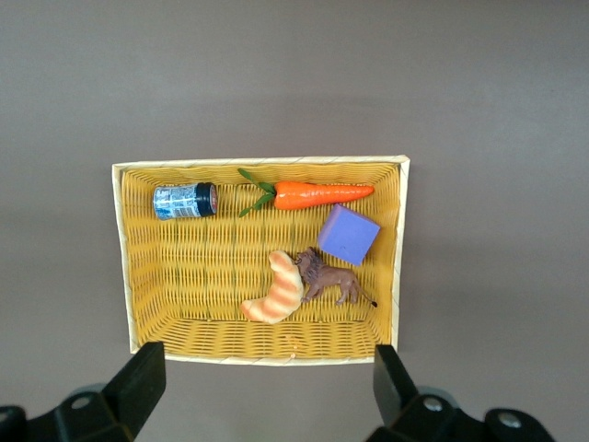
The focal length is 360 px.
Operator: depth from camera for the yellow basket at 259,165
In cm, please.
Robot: 46.7 centimeters
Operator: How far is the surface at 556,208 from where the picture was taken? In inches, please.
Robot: 20.5 inches
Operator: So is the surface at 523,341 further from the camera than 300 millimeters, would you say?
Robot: yes
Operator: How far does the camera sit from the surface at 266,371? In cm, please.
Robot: 58.0 centimeters
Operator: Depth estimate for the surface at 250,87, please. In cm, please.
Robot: 50.9 centimeters
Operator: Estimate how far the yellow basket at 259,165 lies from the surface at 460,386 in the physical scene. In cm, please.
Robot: 47.4 centimeters
